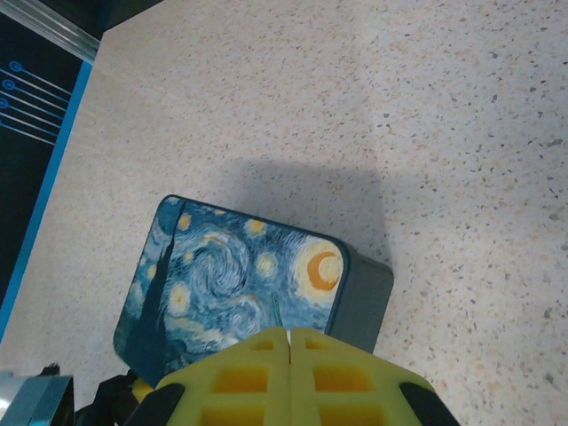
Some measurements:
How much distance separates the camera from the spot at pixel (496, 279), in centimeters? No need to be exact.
approximately 20 cm
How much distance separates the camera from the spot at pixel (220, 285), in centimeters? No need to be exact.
approximately 22 cm
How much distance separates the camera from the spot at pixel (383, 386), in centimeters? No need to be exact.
approximately 6 cm
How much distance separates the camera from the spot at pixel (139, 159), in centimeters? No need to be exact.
approximately 46 cm
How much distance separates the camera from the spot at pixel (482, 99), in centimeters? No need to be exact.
approximately 23 cm
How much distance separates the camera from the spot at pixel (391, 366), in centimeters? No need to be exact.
approximately 7 cm
